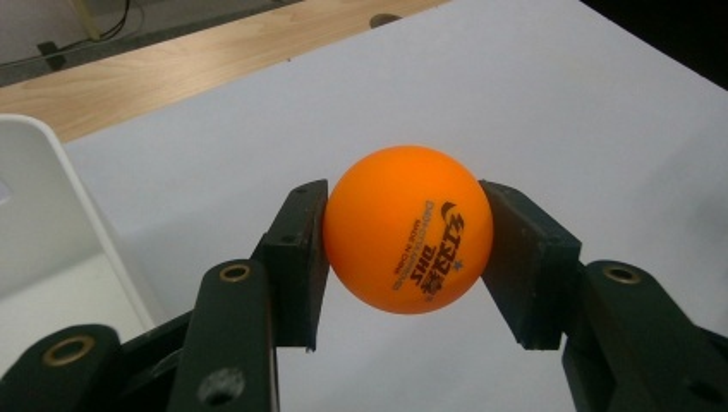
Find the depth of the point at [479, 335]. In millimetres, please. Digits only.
230
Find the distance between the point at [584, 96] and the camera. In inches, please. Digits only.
14.9
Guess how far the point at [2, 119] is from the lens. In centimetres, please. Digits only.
14.5
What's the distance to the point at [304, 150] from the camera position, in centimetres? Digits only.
28.9
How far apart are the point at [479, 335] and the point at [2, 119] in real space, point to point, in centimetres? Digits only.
25.6
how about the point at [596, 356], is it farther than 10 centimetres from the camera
Nope.
